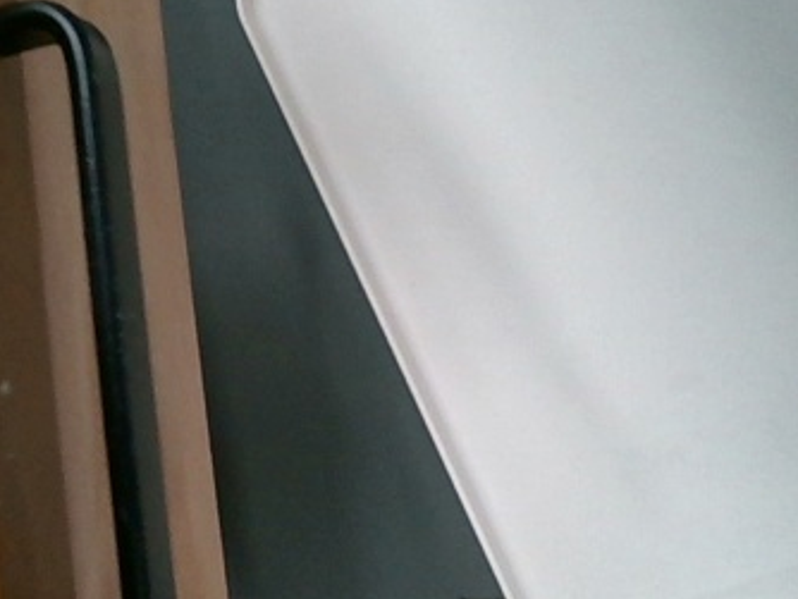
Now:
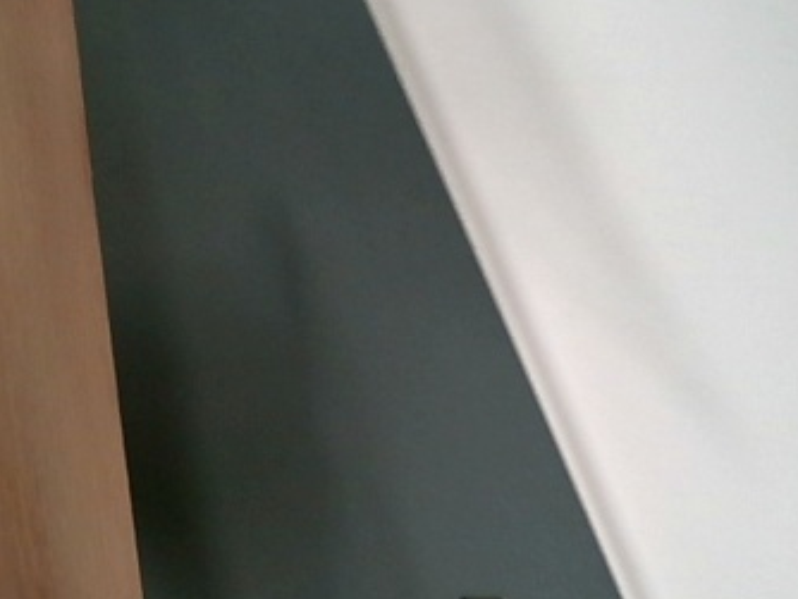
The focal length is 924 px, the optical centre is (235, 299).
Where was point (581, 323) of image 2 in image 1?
[422, 290]
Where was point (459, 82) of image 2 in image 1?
[327, 118]
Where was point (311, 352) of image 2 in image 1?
[225, 330]
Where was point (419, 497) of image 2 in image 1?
[310, 440]
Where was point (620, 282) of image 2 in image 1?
[447, 257]
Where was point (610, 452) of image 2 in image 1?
[448, 388]
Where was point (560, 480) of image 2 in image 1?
[414, 415]
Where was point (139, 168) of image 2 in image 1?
hidden
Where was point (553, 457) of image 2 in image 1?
[408, 396]
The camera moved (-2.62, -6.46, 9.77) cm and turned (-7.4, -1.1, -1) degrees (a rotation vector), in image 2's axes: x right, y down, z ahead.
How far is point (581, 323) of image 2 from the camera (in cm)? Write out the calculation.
Match in image 1: (422, 290)
Lens distortion: small
Corrected for the turn = (422, 290) rotated by (7.4, 1.1, 1) degrees = (444, 173)
Disparity in y = 173 - 323 = -150 px
Pixels from centre = 173 - 299 = -126 px
Depth = (focal length * move down - pixels from centre * move ahead) / disparity = (924 * (-6.46) - (-126) * 9.77) / (-150) = (-5969.04 - (-1231.02)) / (-150) = -4738.02 / (-150) = 31.6 cm
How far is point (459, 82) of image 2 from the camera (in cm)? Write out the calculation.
Match in image 1: (327, 118)
Lens distortion: small
Corrected for the turn = (327, 118) rotated by (7.4, 1.1, 1) degrees = (353, -9)
Disparity in x = 353 - 459 = -106 px
Pixels from centre = 353 - 235 = 118 px
Depth = (focal length * move right - pixels from centre * move ahead) / disparity = (924 * (-2.62) - 118 * 9.77) / (-106) = (-2420.88 - 1152.86) / (-106) = -3573.74 / (-106) = 33.7 cm
